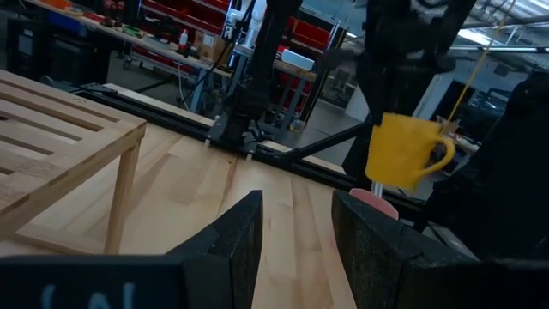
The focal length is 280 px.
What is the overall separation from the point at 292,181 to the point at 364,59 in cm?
36.3

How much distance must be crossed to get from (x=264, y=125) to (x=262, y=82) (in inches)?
106.71

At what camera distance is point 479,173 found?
0.727 meters

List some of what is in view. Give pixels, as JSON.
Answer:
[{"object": "pink mug", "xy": [372, 199]}]

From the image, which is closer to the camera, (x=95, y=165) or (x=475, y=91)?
(x=95, y=165)

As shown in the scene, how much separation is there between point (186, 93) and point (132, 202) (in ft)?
10.891

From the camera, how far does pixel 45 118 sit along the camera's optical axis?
192 mm

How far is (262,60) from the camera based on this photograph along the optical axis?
2.000 ft

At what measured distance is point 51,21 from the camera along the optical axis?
251.3 centimetres

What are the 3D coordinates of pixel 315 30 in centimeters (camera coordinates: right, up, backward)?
(48.9, 159.8, -348.7)

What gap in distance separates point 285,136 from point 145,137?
9.347 feet

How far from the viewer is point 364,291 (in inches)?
3.10

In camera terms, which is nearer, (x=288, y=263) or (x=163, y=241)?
(x=163, y=241)

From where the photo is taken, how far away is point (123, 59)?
376.0 centimetres

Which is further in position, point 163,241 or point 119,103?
point 119,103

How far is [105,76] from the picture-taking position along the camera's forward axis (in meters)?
2.781

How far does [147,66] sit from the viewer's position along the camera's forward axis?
372.7 centimetres

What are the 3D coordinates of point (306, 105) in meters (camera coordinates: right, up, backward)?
(0.401, 0.691, -3.685)
